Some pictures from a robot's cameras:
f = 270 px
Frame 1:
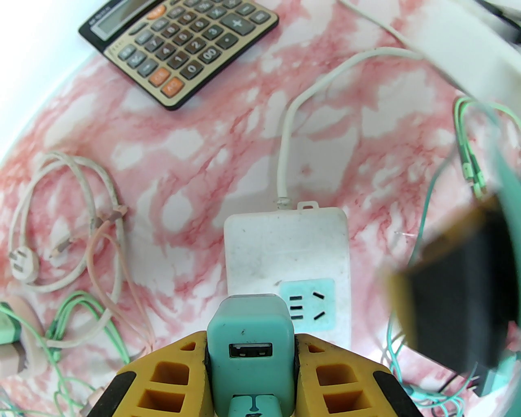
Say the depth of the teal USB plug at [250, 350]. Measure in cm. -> About 7.3 centimeters.
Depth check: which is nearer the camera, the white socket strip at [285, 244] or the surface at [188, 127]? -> I'd say the white socket strip at [285, 244].
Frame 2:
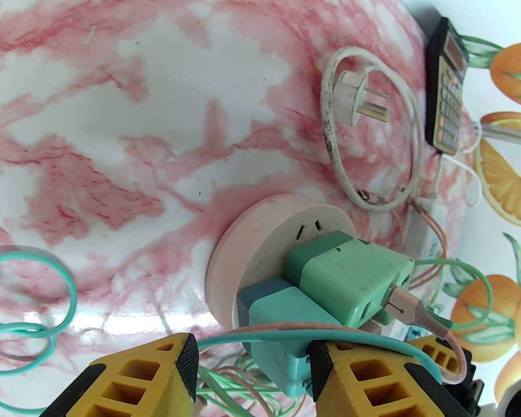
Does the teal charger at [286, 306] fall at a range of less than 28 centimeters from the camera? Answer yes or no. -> Yes.
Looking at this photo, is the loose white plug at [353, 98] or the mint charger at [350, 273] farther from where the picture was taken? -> Farther: the loose white plug
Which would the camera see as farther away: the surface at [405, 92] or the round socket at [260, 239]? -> The surface at [405, 92].
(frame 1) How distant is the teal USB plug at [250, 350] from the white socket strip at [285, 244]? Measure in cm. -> roughly 9.8 centimeters
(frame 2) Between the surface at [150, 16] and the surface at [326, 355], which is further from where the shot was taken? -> The surface at [150, 16] sits farther back.
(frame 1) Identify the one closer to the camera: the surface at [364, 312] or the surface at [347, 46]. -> Should be the surface at [364, 312].
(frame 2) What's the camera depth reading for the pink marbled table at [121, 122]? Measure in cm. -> Depth: 10.4 centimeters.
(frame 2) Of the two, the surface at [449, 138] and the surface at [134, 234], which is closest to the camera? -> Looks like the surface at [134, 234].
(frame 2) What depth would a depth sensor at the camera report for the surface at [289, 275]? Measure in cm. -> 13.2 centimeters.
